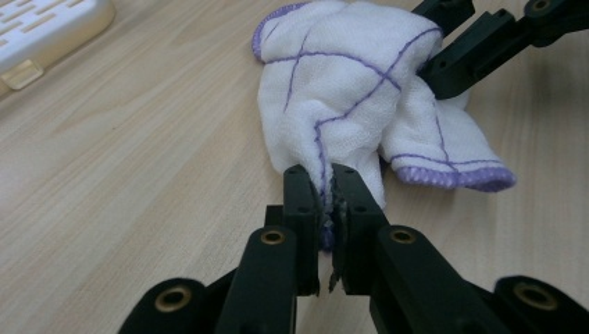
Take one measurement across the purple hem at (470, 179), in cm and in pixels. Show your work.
Physical size ≈ 3.8 cm
Endpoints: (400, 179), (514, 179)
Apparent size = 514 - 400 = 114 px
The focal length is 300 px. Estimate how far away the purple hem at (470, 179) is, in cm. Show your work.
Distance = focal length × physical size / apparent size = 300 × 3.8 / 114 = 10.0 cm
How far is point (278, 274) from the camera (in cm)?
5.7
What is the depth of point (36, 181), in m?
0.136
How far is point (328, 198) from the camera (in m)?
0.091
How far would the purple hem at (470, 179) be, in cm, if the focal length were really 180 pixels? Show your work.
Distance = focal length × physical size / apparent size = 180 × 3.8 / 114 = 6.0 cm
